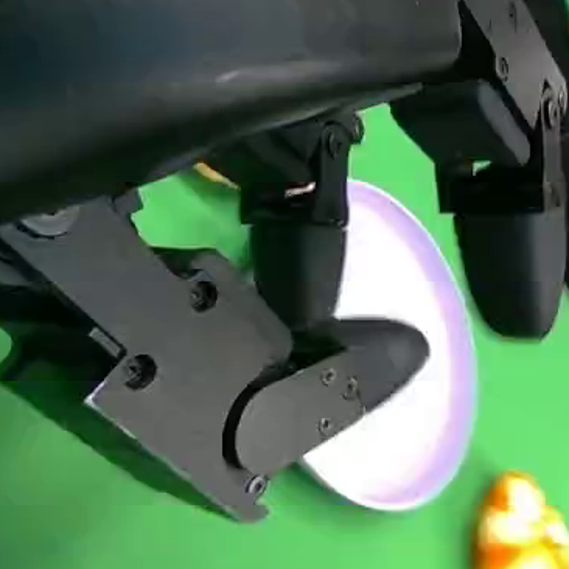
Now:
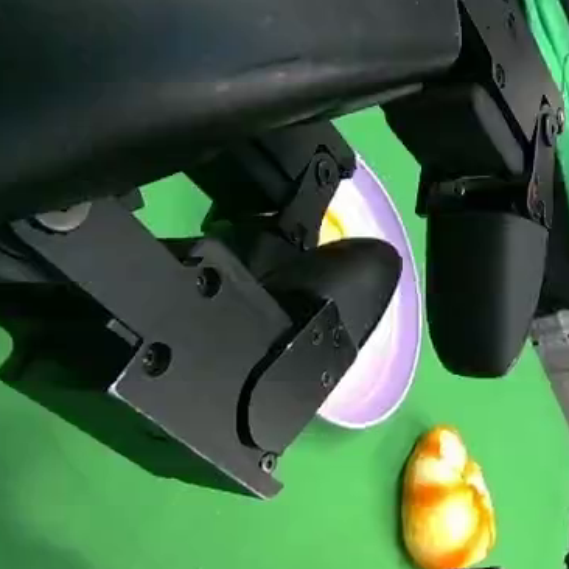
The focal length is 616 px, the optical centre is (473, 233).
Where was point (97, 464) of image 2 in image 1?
out of view
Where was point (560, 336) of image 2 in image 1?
out of view
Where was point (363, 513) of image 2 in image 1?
out of view
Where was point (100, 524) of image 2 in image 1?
out of view
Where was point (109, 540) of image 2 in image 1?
out of view
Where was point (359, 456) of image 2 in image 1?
[422, 518]
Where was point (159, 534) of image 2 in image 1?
out of view
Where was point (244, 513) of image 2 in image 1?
out of view
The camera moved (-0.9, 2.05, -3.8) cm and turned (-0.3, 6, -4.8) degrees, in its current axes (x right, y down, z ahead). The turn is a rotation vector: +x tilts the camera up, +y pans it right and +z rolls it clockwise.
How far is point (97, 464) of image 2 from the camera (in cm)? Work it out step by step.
Same point in image 1: out of view, so can't triangulate
Depth ≈ 24.9 cm
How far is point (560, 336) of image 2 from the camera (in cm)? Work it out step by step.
Same point in image 1: out of view, so can't triangulate
Depth ≈ 119.5 cm
